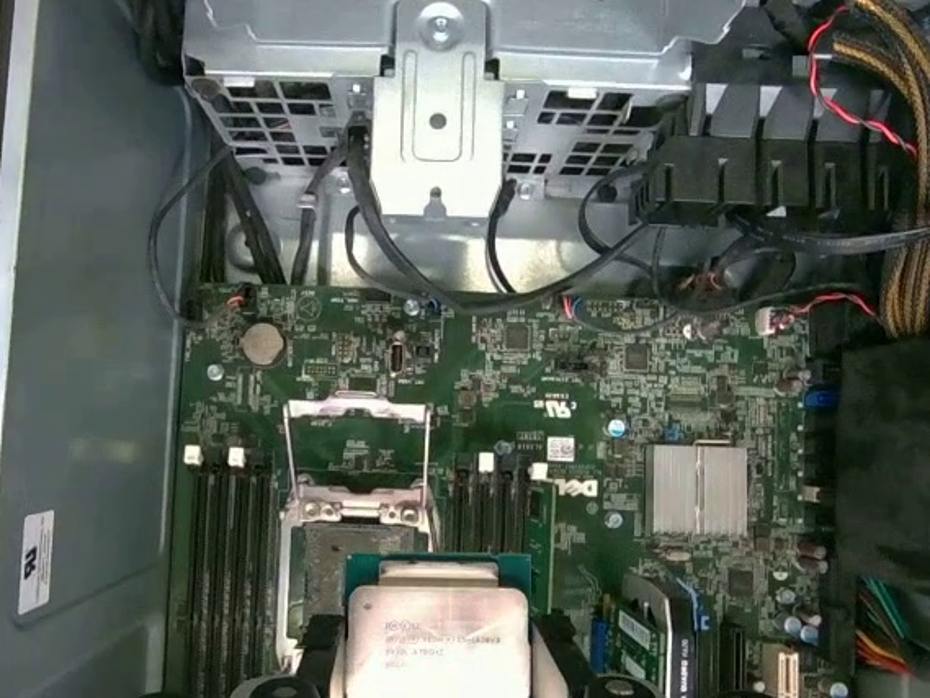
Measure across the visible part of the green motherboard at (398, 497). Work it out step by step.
Real span ≈ 29.9 cm
Edges: (175, 497), (800, 497)
Span in pixels = 800 - 175 = 625 px
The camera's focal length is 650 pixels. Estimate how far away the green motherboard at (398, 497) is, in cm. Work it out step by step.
Distance from the camera = focal length * real span / span in pixels = 650 * 29.9 / 625 = 31.1 cm
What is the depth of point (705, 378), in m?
0.312
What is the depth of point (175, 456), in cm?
31.2
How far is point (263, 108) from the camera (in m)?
0.270
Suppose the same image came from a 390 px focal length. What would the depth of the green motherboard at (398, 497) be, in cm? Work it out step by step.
Distance from the camera = focal length * real span / span in pixels = 390 * 29.9 / 625 = 18.7 cm
